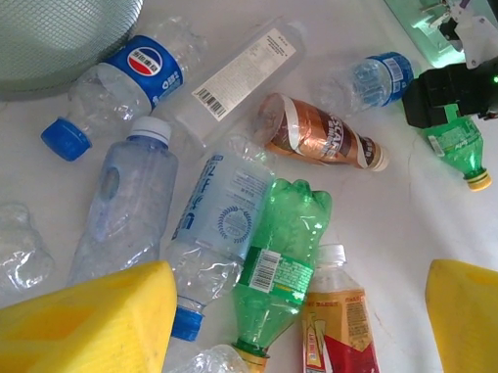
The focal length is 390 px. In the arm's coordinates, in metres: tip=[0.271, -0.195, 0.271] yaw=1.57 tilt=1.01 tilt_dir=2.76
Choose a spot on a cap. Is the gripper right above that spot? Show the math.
Cap: at (62, 137)
Spot straight below the gripper: (132, 312)
Gap right in the image ≈ -0.074 m
Gap up in the image ≈ 0.114 m
Image right, in the arm's axes = (cos(yaw), sin(yaw)) = (cos(1.57), sin(1.57)) = (0.001, 1.000)
Image up, in the arm's axes = (-sin(yaw), cos(yaw)) = (-1.000, 0.001)
Move = gap right × image right + gap up × image up = -0.074 × (0.001, 1.000) + 0.114 × (-1.000, 0.001) = (-0.114, -0.074) m
Target = tip + move = (0.271, -0.195) + (-0.114, -0.074) = (0.157, -0.269) m
Length of the move = √((-0.114)² + (-0.074)²) = 0.136 m
Lined up (within 0.02 m)? 0.136 ≥ 0.02, so no
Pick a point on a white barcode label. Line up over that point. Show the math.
White barcode label: at (261, 282)
Spot straight below the gripper: (132, 312)
Gap right in the image ≈ 0.084 m
Gap up in the image ≈ 0.021 m
Image right, in the arm's axes = (cos(yaw), sin(yaw)) = (cos(1.57), sin(1.57)) = (0.001, 1.000)
Image up, in the arm's axes = (-sin(yaw), cos(yaw)) = (-1.000, 0.001)
Move = gap right × image right + gap up × image up = 0.084 × (0.001, 1.000) + 0.021 × (-1.000, 0.001) = (-0.021, 0.084) m
Target = tip + move = (0.271, -0.195) + (-0.021, 0.084) = (0.250, -0.111) m
Length of the move = √((-0.021)² + 0.084²) = 0.087 m
Already lined up (within 0.02 m)? 0.087 ≥ 0.02, so no
